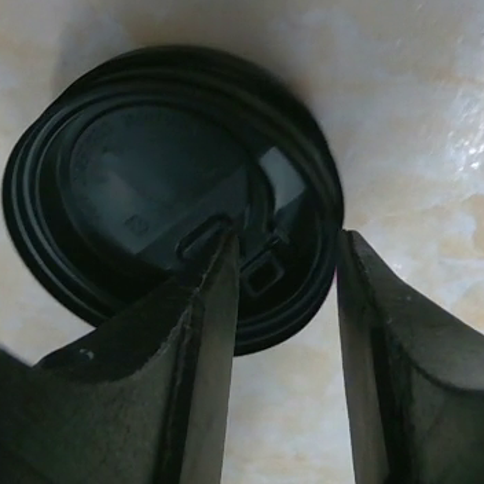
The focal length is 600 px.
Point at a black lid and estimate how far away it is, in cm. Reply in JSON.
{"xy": [172, 154], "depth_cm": 15.7}
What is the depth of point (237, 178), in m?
0.157
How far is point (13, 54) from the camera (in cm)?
18.1
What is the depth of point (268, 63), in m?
0.177
